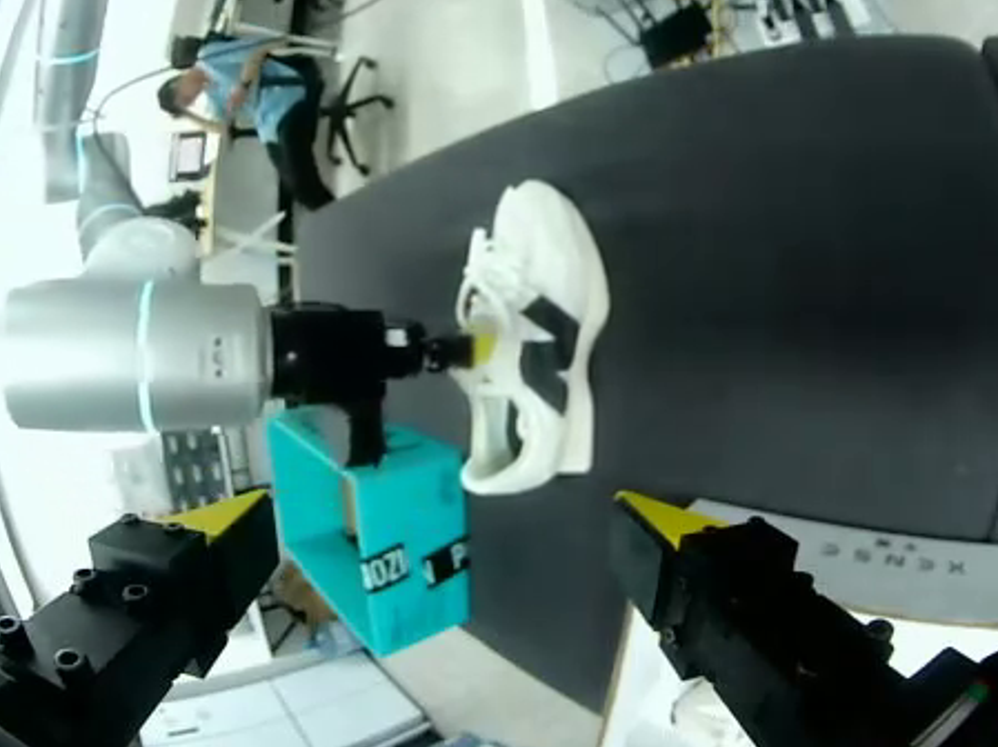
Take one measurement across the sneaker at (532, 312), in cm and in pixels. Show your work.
Real span ≈ 28.2 cm
Edge pixels: (532, 181), (532, 487)
Span in the image = 487 - 181 = 306 px
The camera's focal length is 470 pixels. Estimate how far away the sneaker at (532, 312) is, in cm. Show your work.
Depth = focal length · real span / span in the image = 470 · 28.2 / 306 = 43.3 cm
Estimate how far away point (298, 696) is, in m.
2.336
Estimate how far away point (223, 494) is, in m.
2.634
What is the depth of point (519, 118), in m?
0.481
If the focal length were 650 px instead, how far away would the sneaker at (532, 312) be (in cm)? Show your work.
Depth = focal length · real span / span in the image = 650 · 28.2 / 306 = 59.9 cm
